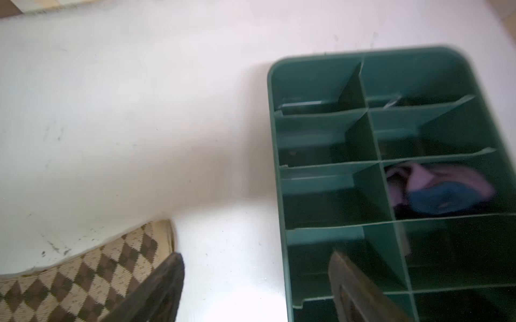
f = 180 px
In a per-half count of items, which half's total, right or left, does the tan argyle sock @ x=83, y=278 not add to? right
Which direction, right or left, should a viewer glance to move from the purple sock @ x=435, y=186 over to the tan argyle sock @ x=83, y=278 in this picture? left
